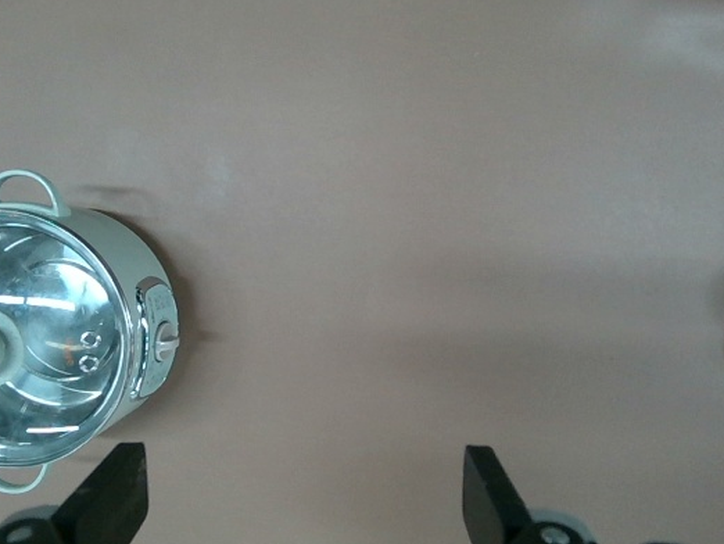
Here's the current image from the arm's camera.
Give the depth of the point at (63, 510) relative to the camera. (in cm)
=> Approx. 11.5 centimeters.
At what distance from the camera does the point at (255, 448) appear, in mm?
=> Approx. 627 millimeters.
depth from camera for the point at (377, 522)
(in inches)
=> Approx. 25.0 inches.
